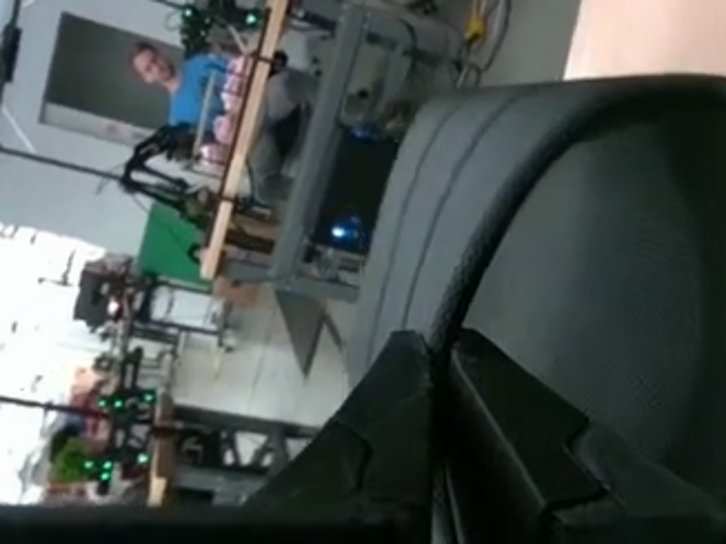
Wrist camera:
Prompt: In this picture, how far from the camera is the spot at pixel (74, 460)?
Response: Around 364.8 cm.

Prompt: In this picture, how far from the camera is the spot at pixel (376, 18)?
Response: Around 324.5 cm.

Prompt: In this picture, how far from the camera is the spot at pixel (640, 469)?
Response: Around 6.6 cm.

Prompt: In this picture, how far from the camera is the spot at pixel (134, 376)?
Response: Around 419.4 cm.

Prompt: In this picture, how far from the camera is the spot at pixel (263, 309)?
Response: Around 472.3 cm.

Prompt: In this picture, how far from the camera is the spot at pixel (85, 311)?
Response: Around 417.0 cm.

